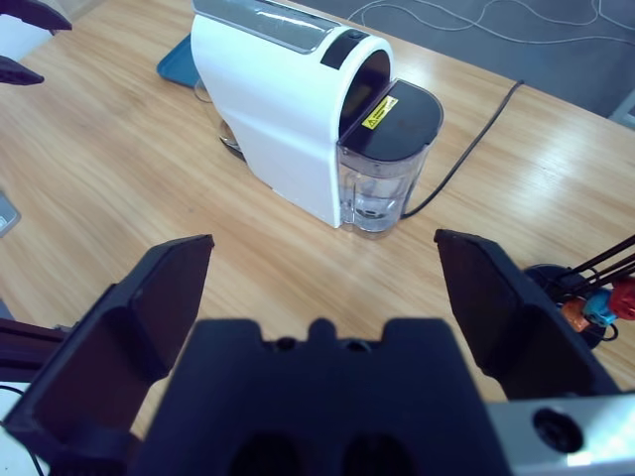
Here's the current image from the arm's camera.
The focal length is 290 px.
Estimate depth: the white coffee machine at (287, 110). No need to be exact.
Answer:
11 inches
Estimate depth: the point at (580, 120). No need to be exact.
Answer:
18 inches
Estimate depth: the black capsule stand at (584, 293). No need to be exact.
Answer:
11 inches
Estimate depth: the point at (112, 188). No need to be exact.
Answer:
19 inches
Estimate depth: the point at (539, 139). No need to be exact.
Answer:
18 inches
